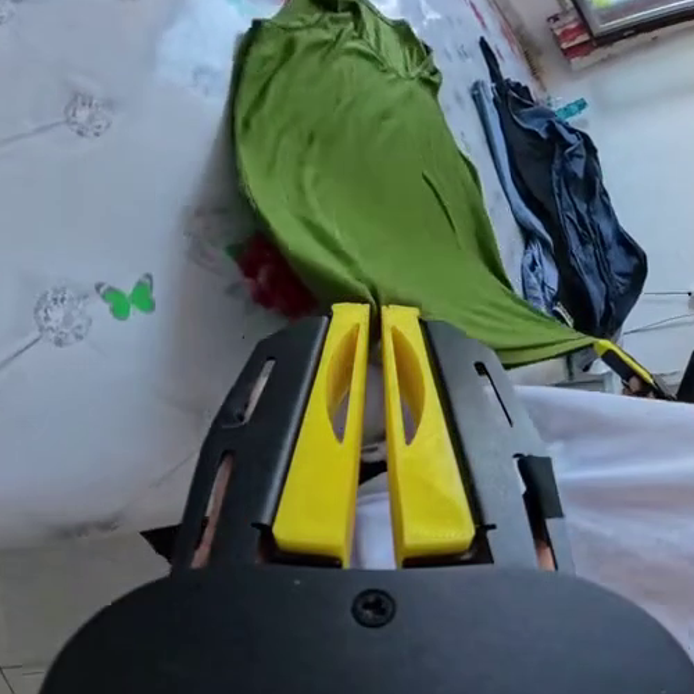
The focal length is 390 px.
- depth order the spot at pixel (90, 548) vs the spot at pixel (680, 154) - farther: spot at pixel (680, 154)
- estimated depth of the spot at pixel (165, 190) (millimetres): 250
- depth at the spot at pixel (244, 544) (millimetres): 64
